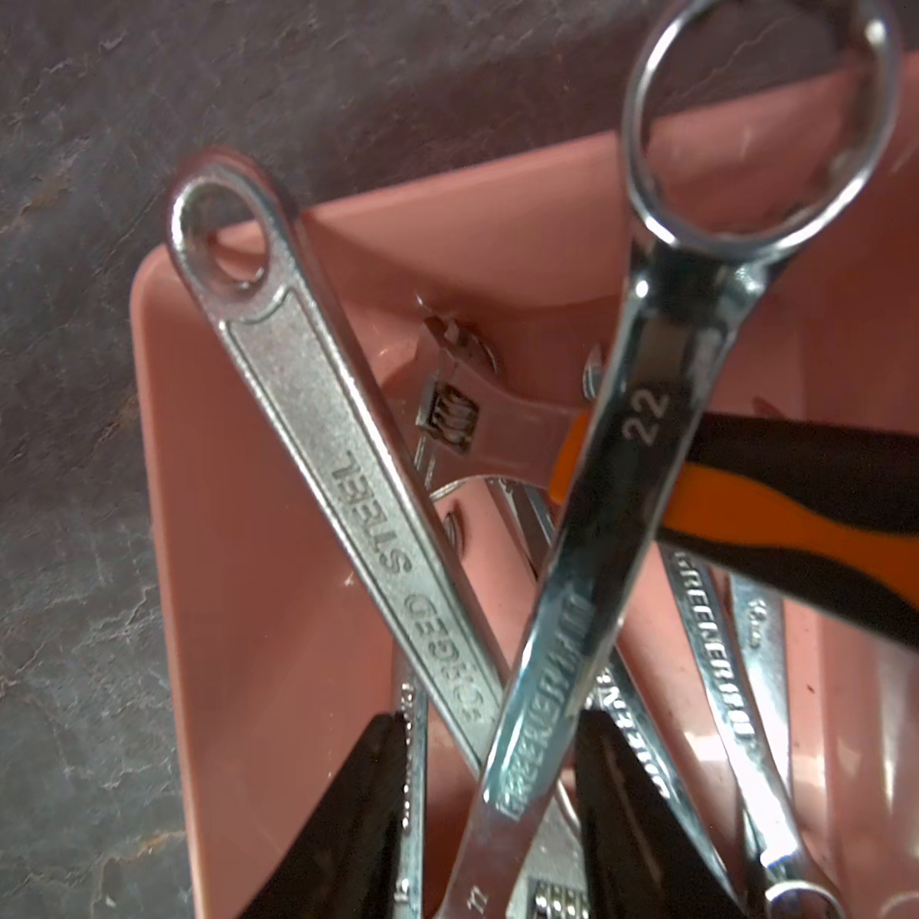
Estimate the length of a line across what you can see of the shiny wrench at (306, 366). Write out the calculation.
True span ≈ 12.1 cm
Edges: (191, 163), (497, 704)
Span in pixels = √((497 - 191)² + (704 - 163)²) = 622 px
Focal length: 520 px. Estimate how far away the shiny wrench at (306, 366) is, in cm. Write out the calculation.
Depth = focal length · true span / span in pixels = 520 · 12.1 / 622 = 10.1 cm
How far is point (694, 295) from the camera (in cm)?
7.6
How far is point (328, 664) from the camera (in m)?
0.152
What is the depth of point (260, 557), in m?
0.131
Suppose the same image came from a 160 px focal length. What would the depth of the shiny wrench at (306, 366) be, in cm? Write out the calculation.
Depth = focal length · true span / span in pixels = 160 · 12.1 / 622 = 3.1 cm
